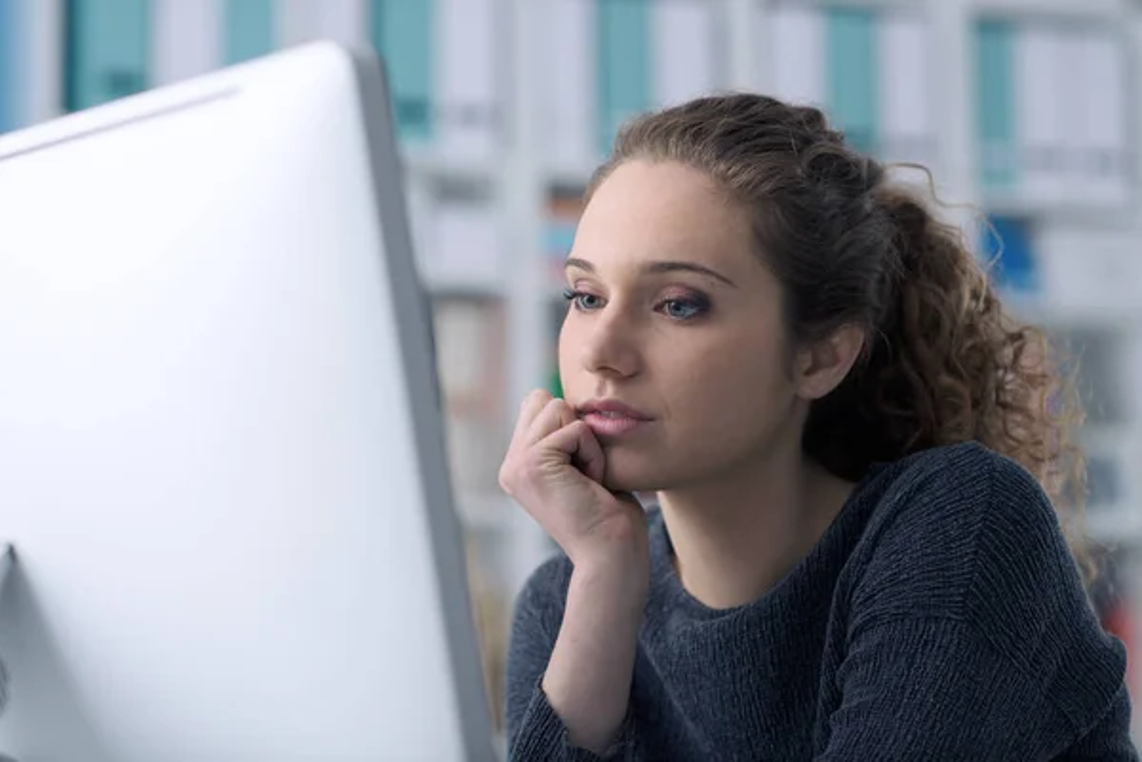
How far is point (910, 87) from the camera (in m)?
2.746
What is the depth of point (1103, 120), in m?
2.812
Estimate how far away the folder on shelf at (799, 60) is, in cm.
270.3
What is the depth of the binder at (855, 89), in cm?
272.3
